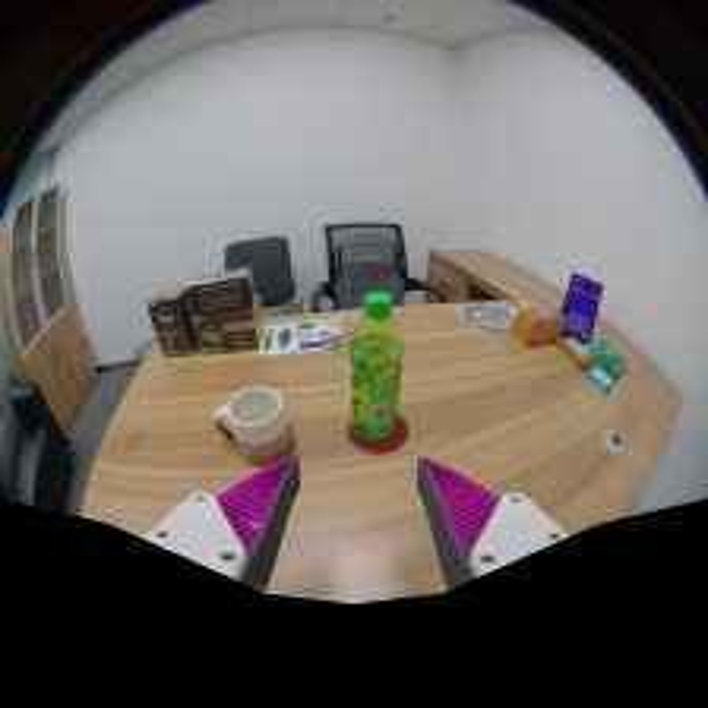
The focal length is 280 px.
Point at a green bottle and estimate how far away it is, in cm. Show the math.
Location: (377, 342)
Opposite edges: (352, 366), (399, 366)
Apparent size = 399 - 352 = 47 px
Actual size ≈ 5.2 cm
Distance from the camera = focal length * actual size / apparent size = 280 * 5.2 / 47 = 31.0 cm
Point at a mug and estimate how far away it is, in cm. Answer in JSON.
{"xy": [248, 415], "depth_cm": 35.8}
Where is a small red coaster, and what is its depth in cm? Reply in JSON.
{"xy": [399, 437], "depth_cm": 37.2}
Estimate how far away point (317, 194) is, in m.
1.49
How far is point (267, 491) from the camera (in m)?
0.11
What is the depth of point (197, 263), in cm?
154.3
